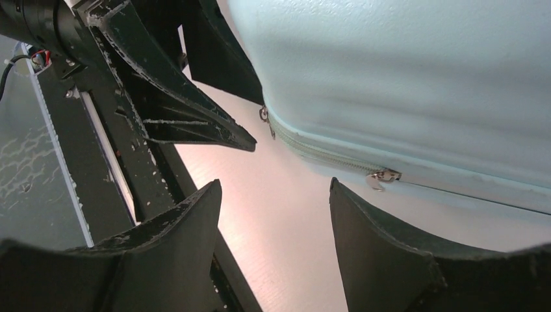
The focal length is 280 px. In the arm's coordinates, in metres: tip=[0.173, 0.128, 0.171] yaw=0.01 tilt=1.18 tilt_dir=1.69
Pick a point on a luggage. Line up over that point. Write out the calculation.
Luggage: pixel (406, 84)
Spot straight below the gripper: (315, 211)
Gap right in the image ~ 0.060 m
Gap up in the image ~ 0.025 m
Image right, in the arm's axes = (cos(yaw), sin(yaw)) = (cos(0.01), sin(0.01)) = (1.000, 0.010)
Image up, in the arm's axes = (-sin(yaw), cos(yaw)) = (-0.010, 1.000)
Move = gap right * image right + gap up * image up = 0.060 * (1.000, 0.010) + 0.025 * (-0.010, 1.000) = (0.060, 0.026) m
Goal = tip + move = (0.173, 0.128) + (0.060, 0.026) = (0.233, 0.154) m
Distance to move = sqrt(0.060**2 + 0.026**2) = 0.065 m
Already lined up (within 0.02 m)? 0.065 >= 0.02, so no
